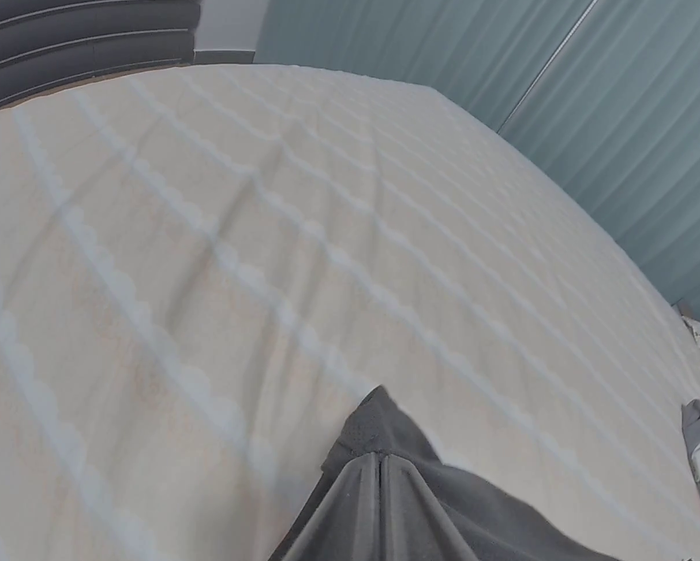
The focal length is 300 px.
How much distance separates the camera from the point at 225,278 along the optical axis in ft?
0.66

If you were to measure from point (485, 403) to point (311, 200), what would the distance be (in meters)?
0.24

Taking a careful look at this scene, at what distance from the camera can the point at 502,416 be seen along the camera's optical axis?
8.32 inches

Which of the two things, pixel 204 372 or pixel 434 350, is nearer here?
pixel 204 372

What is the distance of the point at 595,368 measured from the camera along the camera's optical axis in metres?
0.31

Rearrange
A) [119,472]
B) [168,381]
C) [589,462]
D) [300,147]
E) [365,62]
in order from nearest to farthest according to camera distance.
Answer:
[119,472] < [168,381] < [589,462] < [300,147] < [365,62]

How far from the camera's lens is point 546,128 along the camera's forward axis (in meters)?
1.13

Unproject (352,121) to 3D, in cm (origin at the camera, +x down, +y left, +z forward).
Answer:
(-26.7, 0.0, 47.6)

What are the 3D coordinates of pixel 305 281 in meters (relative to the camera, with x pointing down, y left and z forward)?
(0.001, 0.034, 0.227)

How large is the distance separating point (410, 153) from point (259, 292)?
381 mm

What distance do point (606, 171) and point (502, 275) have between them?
1296 millimetres

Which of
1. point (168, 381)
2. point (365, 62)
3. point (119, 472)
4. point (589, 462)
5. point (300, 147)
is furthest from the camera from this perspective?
point (365, 62)

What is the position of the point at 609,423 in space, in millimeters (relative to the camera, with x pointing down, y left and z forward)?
(165, -307, 253)

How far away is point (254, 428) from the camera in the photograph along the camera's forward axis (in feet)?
0.49

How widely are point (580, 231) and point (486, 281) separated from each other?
24.71 inches

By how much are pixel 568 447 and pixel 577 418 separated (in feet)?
0.14

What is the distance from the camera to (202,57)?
150.6 centimetres

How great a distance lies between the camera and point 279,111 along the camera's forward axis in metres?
0.40

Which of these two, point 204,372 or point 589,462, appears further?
point 589,462

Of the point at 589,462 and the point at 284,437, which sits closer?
the point at 284,437

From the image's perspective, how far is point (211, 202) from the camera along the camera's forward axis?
0.24 metres

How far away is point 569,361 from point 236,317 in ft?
1.17

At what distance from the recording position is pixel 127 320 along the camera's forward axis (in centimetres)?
15.6
